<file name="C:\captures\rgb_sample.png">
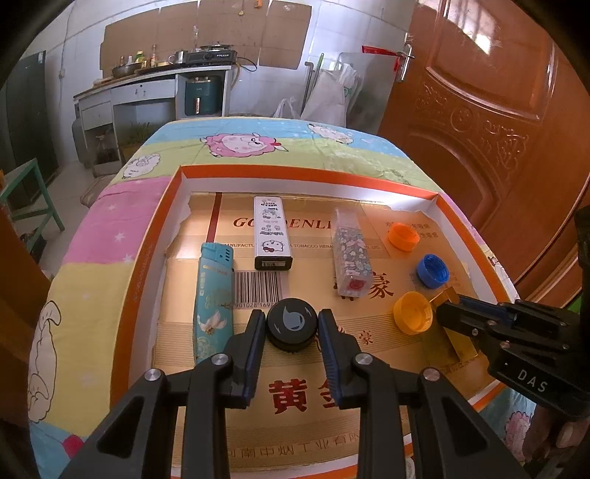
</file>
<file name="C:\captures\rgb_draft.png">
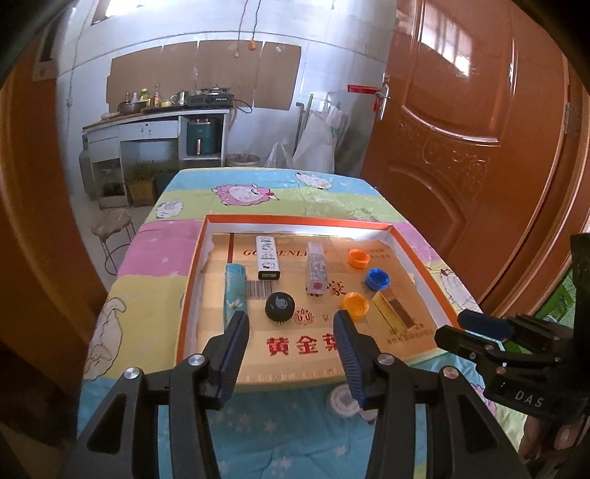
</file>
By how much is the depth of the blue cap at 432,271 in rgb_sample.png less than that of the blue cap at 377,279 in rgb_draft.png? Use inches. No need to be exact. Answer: 4 inches
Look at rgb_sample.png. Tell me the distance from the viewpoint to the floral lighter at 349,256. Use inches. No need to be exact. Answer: 6 inches
